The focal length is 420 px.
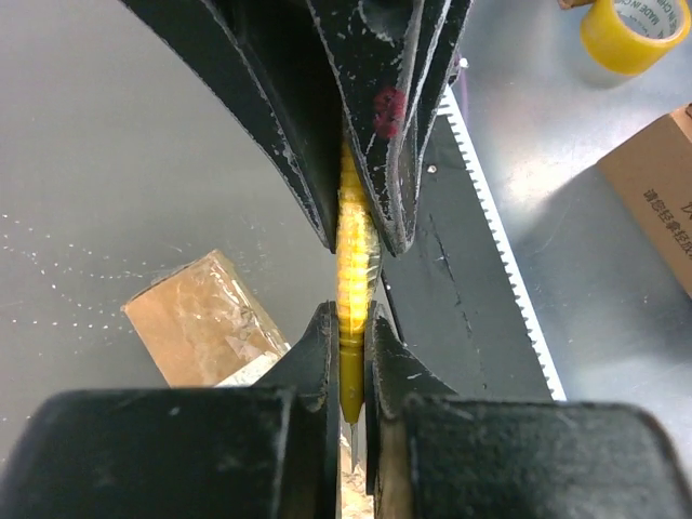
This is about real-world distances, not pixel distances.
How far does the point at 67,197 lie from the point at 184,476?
1.374 feet

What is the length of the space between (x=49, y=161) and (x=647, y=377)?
0.581 m

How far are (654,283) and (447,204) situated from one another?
0.732 ft

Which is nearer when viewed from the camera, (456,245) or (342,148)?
(342,148)

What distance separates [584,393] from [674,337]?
0.113 meters

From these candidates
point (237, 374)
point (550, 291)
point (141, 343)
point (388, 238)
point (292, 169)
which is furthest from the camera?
point (550, 291)

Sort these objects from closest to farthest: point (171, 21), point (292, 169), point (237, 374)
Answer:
1. point (171, 21)
2. point (292, 169)
3. point (237, 374)

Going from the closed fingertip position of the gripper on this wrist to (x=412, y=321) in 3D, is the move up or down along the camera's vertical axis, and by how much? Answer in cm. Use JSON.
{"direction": "down", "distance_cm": 3.6}

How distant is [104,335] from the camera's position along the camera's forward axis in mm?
343

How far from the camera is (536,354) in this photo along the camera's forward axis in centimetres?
38.1

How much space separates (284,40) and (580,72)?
1.658 ft

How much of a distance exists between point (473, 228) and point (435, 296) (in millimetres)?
78

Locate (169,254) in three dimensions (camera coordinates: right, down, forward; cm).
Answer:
(-15.9, -0.5, 36.6)

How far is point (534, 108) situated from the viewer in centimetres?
45.3

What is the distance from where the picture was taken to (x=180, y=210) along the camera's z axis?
0.378 m

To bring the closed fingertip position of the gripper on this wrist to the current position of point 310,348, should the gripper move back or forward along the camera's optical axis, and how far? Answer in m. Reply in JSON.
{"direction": "back", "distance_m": 0.049}

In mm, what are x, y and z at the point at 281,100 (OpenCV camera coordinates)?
(-14, -32, 84)

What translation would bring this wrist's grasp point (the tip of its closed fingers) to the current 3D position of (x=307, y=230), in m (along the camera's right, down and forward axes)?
(-0.041, -0.046, 0.239)

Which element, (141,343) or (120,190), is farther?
(120,190)

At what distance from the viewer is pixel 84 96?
394mm

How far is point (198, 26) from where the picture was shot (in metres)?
0.071

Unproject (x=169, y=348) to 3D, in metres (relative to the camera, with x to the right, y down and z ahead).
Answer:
(-0.121, 0.059, 0.279)

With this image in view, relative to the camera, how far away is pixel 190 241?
0.371 m

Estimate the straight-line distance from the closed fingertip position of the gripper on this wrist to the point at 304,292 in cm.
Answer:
22.8

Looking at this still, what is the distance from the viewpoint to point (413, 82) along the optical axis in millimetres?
77

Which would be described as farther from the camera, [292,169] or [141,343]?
[141,343]

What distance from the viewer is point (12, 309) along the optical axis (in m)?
0.339
